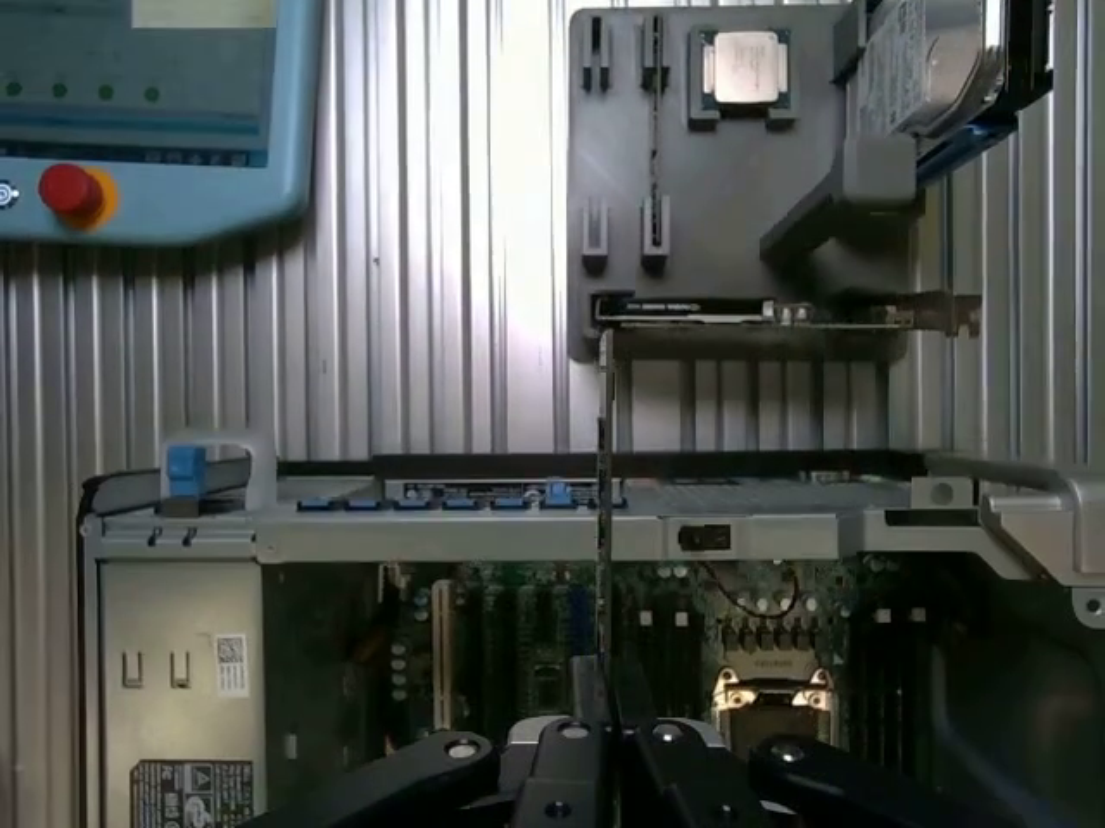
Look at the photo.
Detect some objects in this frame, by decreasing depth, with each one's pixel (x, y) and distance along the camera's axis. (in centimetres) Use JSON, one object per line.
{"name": "green motherboard", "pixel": [365, 661], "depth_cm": 35.0}
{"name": "open metal computer chassis", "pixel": [149, 580], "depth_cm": 26.7}

